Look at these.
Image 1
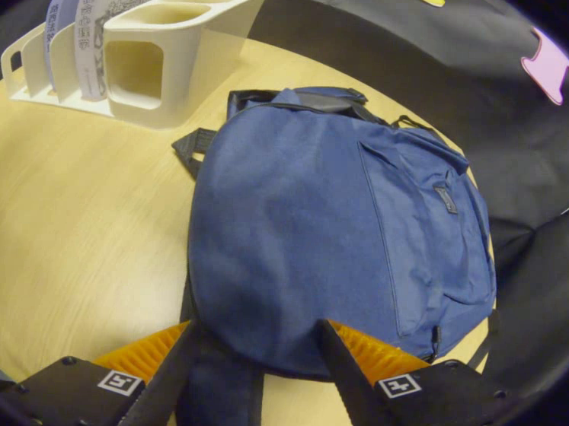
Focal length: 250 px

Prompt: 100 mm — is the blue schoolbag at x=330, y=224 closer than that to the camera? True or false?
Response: False

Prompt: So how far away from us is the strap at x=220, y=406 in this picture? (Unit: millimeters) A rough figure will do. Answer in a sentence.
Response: That's 107 mm.

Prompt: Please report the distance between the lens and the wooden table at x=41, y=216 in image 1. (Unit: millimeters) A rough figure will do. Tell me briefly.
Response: Around 137 mm.

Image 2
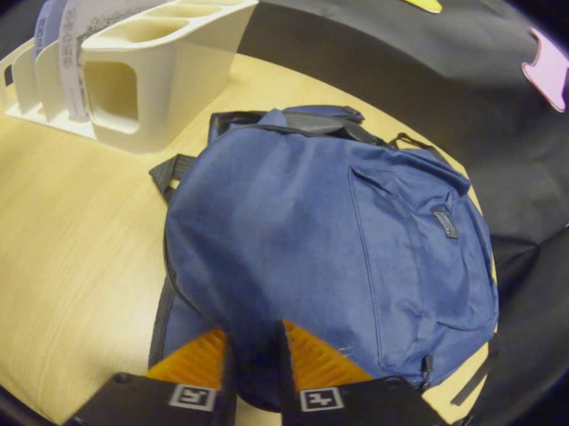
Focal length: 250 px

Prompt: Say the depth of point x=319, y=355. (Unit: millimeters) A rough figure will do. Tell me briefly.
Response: Estimated at 99 mm.

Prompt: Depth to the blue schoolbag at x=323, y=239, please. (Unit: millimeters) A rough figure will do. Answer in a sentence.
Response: The depth is 187 mm.

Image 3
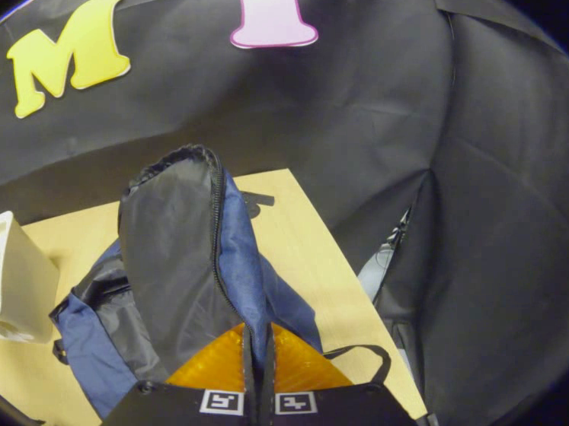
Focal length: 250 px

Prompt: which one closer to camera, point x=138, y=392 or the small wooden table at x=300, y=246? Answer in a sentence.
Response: Point x=138, y=392 is in front.

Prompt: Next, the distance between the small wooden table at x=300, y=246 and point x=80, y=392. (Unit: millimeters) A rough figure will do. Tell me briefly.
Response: Roughly 518 mm.

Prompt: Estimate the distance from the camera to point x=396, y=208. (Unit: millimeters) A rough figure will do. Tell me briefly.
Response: 779 mm or so.

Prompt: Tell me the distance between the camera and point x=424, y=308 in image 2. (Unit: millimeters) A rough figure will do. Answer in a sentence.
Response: It's roughly 179 mm from the lens.

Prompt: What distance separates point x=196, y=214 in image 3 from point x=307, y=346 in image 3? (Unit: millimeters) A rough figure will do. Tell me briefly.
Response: About 119 mm, straight-line.

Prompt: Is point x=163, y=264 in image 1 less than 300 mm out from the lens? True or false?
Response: True

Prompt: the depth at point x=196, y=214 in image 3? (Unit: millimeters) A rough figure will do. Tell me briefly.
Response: 164 mm.

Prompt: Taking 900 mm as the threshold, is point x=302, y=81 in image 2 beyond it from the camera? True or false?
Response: False

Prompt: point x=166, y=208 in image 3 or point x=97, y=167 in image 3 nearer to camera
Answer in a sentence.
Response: Point x=166, y=208 in image 3 is nearer the lens.

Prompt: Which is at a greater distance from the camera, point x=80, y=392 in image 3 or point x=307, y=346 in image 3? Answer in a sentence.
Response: It's point x=80, y=392 in image 3.

